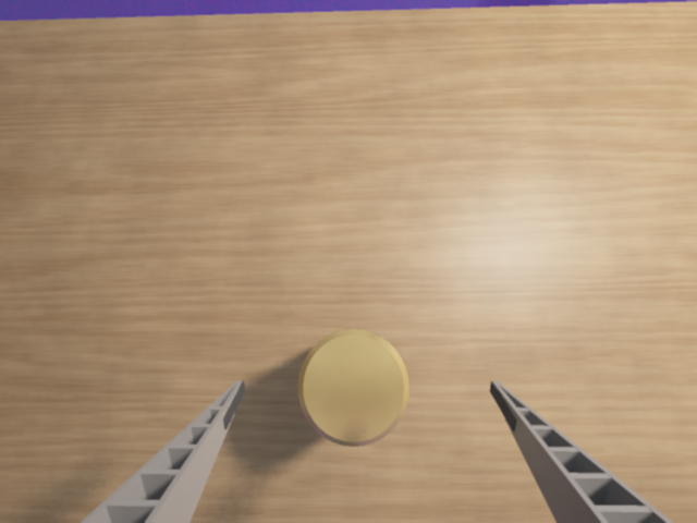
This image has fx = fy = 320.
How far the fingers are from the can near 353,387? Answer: Right now, the can near 353,387 is 7.4 centimeters from the gripper tips.
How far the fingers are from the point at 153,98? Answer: Right now, the point at 153,98 is 42.9 centimeters from the gripper tips.
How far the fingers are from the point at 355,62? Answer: Right now, the point at 355,62 is 39.1 centimeters from the gripper tips.
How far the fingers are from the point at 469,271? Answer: Right now, the point at 469,271 is 23.2 centimeters from the gripper tips.
